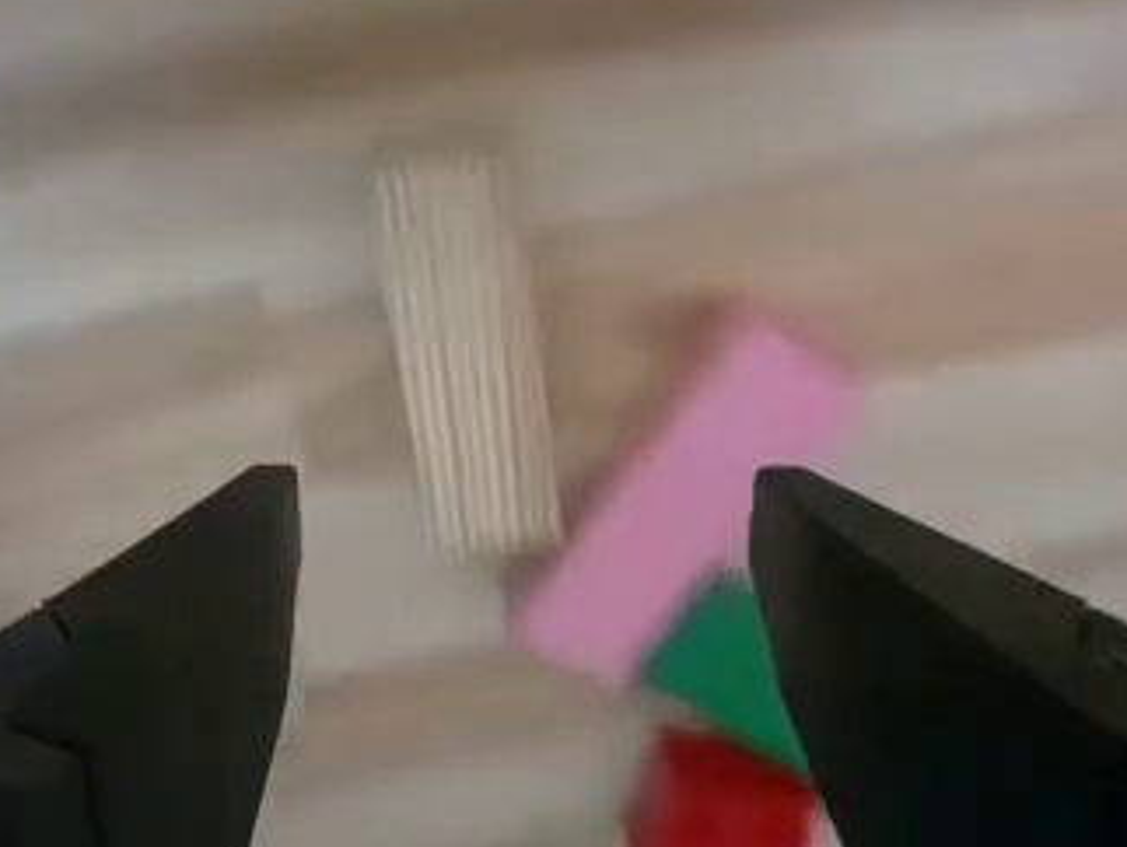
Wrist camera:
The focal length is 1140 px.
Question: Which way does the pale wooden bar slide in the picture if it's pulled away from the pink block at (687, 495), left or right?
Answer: left

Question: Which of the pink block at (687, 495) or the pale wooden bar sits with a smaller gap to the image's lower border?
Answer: the pink block

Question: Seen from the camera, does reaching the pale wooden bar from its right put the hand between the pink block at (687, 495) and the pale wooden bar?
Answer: yes

